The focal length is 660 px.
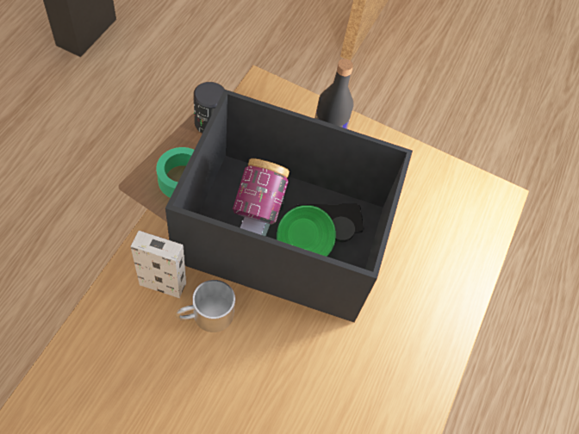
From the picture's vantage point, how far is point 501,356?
2245mm

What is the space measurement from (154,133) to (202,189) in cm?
123.5

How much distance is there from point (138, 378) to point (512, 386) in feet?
4.64

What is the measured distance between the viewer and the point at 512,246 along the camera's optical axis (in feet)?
8.09

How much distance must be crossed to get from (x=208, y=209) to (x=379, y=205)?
0.38 metres

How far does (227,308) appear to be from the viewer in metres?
1.34

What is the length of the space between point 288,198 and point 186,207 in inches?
10.48

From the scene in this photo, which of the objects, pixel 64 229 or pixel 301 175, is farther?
pixel 64 229

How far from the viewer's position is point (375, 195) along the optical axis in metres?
1.48

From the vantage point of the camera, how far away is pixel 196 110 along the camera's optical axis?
4.903 feet

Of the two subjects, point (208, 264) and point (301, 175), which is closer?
point (208, 264)

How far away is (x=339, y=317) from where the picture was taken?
1.36 metres

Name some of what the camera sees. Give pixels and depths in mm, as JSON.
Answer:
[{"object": "cap", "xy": [343, 229], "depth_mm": 1440}, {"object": "box", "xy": [159, 263], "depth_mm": 1233}, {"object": "mug", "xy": [211, 305], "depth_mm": 1346}, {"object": "jar", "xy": [261, 191], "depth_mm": 1272}]

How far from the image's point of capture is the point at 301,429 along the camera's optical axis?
1.25m

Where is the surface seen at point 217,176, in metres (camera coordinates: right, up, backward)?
(-0.162, 0.092, -1.500)

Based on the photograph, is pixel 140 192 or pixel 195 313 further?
pixel 140 192

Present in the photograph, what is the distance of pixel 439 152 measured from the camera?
1602 millimetres

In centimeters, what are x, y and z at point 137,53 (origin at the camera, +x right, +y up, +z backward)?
(-62.3, 67.0, -274.5)
